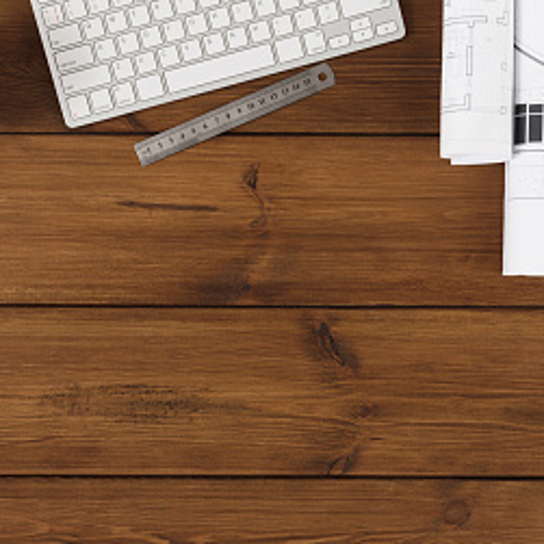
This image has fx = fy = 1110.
(1) Guess how far the metal ruler seen at (x=237, y=113) is from the lens.
Solution: 89.8 cm
(2) At what distance from the camera does the space bar key seen at (x=219, y=68) appear?
Solution: 89.3 cm
(3) At what distance from the camera does the surface at (x=497, y=57) appear?
Solution: 82.9 cm
(4) How far does the metal ruler seen at (x=237, y=113) sit from the surface at (x=250, y=137)?
Solution: 2.2 cm
(5) What's the distance to the surface at (x=464, y=319) from the camera position?
Solution: 91.0 cm
